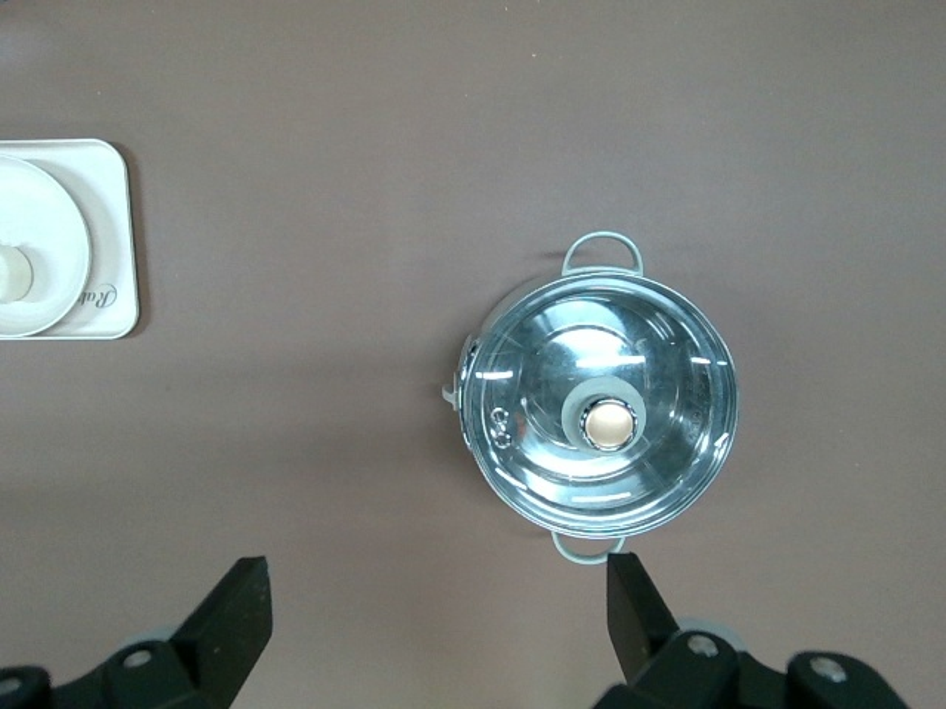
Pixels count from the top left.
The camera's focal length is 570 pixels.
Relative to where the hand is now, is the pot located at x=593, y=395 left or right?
right
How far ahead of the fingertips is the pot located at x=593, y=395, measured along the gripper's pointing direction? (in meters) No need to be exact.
0.30 meters
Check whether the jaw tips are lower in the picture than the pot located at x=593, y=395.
yes
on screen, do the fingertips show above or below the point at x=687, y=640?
above
